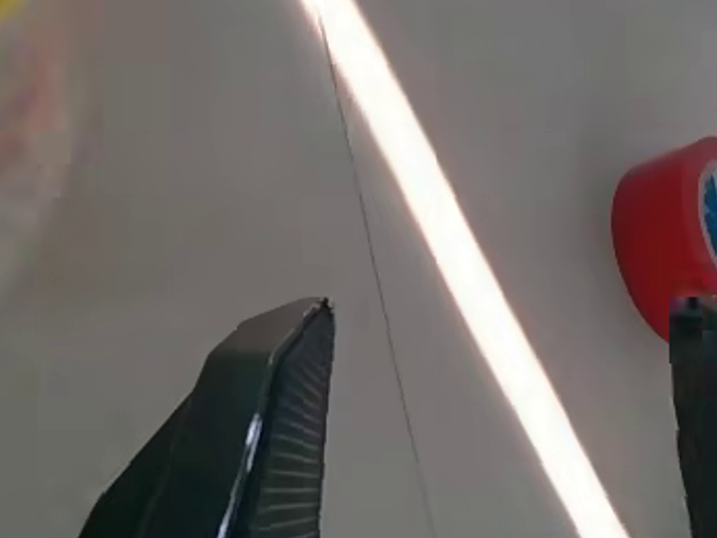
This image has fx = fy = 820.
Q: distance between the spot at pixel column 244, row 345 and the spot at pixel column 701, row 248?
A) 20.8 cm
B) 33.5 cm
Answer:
B) 33.5 cm
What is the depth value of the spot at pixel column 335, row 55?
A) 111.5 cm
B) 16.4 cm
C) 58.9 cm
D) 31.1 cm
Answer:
D) 31.1 cm
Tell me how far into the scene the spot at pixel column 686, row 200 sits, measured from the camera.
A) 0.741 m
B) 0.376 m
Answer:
B) 0.376 m
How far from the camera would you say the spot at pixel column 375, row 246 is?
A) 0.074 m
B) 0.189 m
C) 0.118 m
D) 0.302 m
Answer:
D) 0.302 m
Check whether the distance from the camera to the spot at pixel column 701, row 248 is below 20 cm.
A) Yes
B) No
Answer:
B) No
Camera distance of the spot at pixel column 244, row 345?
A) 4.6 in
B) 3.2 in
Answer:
B) 3.2 in
